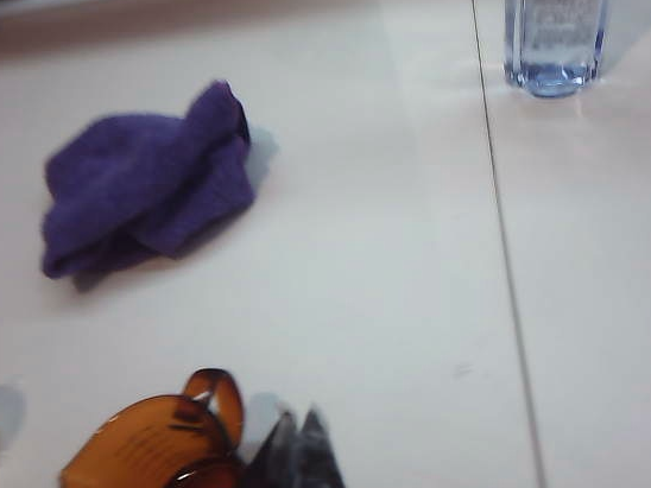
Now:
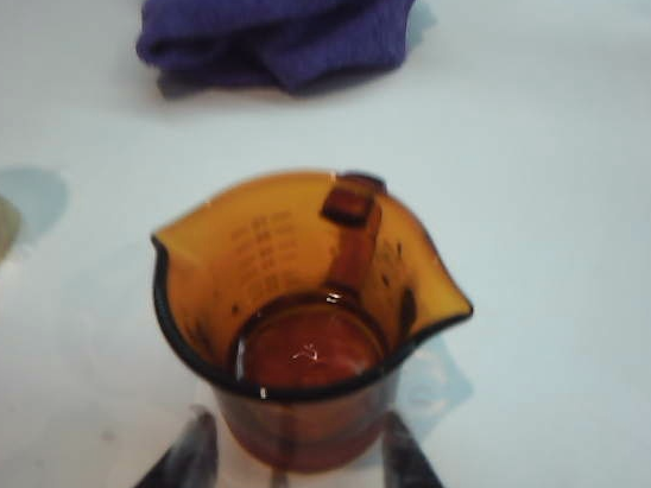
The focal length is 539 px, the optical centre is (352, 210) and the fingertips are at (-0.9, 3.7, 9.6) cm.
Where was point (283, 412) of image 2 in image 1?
out of view
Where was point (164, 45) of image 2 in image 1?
[62, 260]
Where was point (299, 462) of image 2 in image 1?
out of view
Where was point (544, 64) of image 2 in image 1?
[362, 164]
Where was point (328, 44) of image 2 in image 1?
[184, 216]
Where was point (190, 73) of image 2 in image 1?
[92, 266]
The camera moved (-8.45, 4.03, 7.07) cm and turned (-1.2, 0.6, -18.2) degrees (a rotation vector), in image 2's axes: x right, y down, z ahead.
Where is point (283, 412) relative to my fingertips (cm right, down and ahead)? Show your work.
Match in image 1: out of view, so can't triangulate
Depth ≈ 10.8 cm
Right of the camera = (x - centre x) * depth / focal length = (283 - 352) * 10.8 / 539 = -1.4 cm
Down from the camera = (y - centre y) * depth / focal length = (412 - 210) * 10.8 / 539 = 4.0 cm
From the fingertips = (right, down, depth) - fingertips = (-1.4, 4.0, 10.8) - (-0.9, 3.7, 9.6) = (-0.5, 0.3, 1.2) cm
Would the fingertips close on that exact spot? maybe
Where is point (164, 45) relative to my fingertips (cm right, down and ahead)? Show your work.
Match in image 1: (62, 260)
Lens distortion: small
Corrected for the turn = (62, 260) rotated by (1.2, -0.6, 18.2) degrees = (55, 155)
Disparity in y = 155 - 45 = 110 px
Pixels from centre = 155 - 210 = -55 px
Depth = (focal length * move down - pixels from centre * move ahead) / disparity = (539 * 4.03 - (-55) * 7.07) / 110 = (2172.17 - (-388.85)) / 110 = 2561.02 / 110 = 23.3 cm
Right of the camera = (x - centre x) * depth / focal length = (164 - 352) * 23.3 / 539 = -8.1 cm
Down from the camera = (y - centre y) * depth / focal length = (45 - 210) * 23.3 / 539 = -7.1 cm
From the fingertips = (right, down, depth) - fingertips = (-8.1, -7.1, 23.3) - (-0.9, 3.7, 9.6) = (-7.2, -10.8, 13.7) cm
Would the fingertips close on that exact spot? no
